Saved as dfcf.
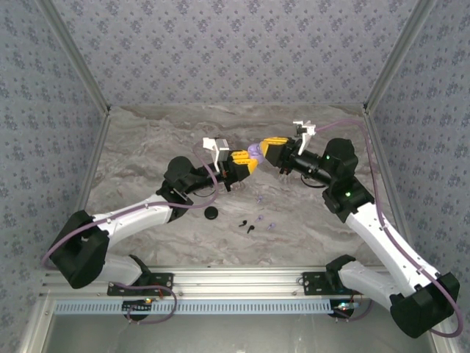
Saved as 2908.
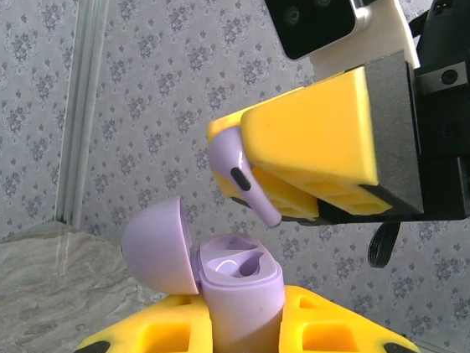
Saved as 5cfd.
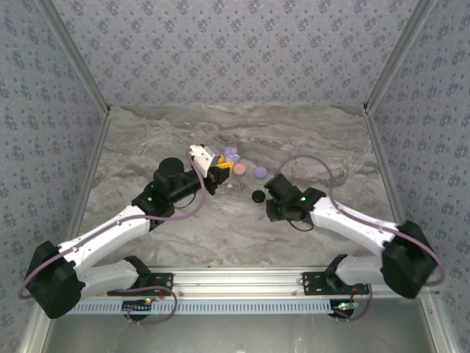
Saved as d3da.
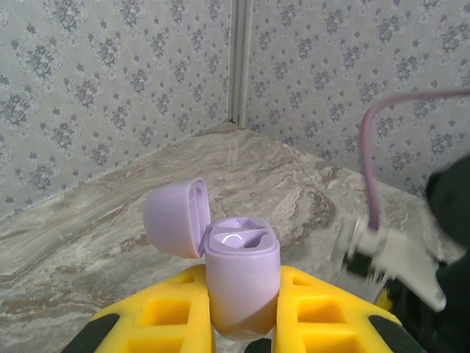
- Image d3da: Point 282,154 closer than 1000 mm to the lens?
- yes
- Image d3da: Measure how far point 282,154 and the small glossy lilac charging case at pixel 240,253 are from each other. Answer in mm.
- Around 663 mm, point to point.
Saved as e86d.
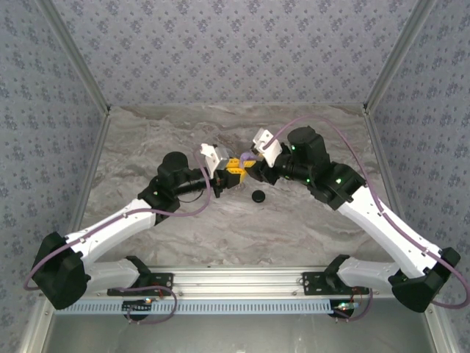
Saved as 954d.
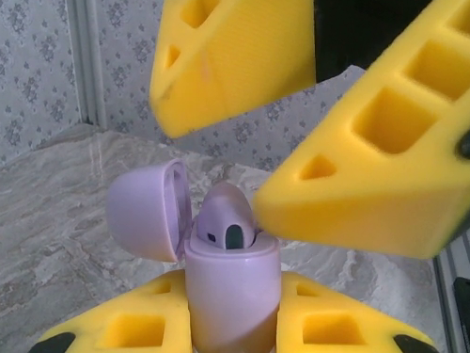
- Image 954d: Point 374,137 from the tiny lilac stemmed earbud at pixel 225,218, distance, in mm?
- They're about 32 mm apart.
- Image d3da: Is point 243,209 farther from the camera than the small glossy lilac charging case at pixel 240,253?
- yes
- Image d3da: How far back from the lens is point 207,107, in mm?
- About 808 mm.
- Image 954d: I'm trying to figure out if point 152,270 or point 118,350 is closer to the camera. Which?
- Point 118,350 is closest.
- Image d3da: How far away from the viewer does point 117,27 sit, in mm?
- It's about 530 mm away.
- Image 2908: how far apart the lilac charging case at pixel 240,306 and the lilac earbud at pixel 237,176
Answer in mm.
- The distance is about 36 mm.
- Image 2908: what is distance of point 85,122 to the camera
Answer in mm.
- Depth: 752 mm.
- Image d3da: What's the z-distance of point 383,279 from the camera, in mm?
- The camera is 212 mm from point 383,279.
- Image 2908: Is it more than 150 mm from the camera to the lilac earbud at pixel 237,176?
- no
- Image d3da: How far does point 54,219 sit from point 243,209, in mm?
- Straight line: 327 mm.
